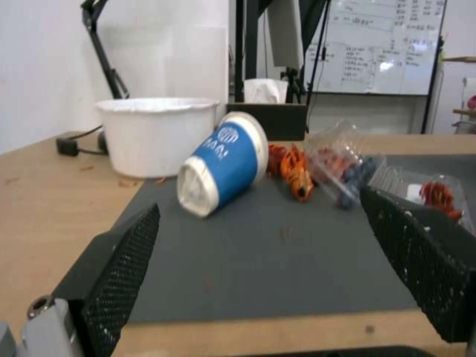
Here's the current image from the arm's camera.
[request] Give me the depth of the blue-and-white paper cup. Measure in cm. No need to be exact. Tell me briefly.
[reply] 31 cm.
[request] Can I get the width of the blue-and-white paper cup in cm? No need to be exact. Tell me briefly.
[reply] I'd say 8 cm.
